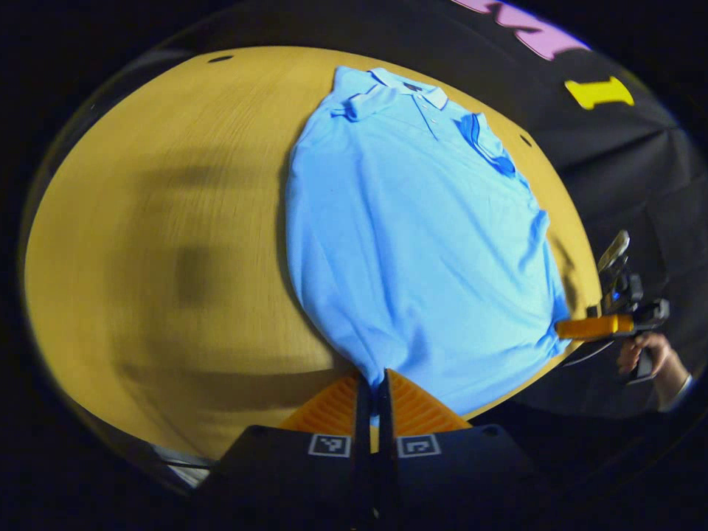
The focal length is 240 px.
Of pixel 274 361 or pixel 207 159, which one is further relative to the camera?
pixel 207 159

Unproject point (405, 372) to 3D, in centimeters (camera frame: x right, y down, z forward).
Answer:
(3.2, 7.9, 13.9)

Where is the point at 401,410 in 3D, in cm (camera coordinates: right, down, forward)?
(1.8, 7.0, 8.2)

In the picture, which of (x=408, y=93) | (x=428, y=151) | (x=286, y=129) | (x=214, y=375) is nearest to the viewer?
(x=214, y=375)

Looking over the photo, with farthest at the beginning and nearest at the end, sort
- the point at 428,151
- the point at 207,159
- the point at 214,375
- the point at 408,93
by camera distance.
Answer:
1. the point at 408,93
2. the point at 428,151
3. the point at 207,159
4. the point at 214,375

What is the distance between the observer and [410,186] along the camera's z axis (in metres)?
0.196

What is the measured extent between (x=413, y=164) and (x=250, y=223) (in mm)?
163

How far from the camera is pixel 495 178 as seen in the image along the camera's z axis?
267 millimetres

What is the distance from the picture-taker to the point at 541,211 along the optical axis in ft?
0.922

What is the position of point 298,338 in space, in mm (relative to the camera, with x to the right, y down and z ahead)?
(-33, 48, 130)

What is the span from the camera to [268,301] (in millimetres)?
131

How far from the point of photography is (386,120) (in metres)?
0.225

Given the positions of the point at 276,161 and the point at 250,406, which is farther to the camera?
the point at 276,161

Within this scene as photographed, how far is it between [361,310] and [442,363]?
76 millimetres

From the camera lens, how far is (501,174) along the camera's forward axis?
0.912ft

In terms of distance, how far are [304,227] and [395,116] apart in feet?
0.717

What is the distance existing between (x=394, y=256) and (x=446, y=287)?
5.2 centimetres

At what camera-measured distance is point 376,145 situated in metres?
0.200

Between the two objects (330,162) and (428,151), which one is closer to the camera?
(330,162)

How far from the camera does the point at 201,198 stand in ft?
0.439

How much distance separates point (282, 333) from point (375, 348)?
2.17 inches

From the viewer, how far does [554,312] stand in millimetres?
228

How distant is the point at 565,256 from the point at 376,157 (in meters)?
0.389
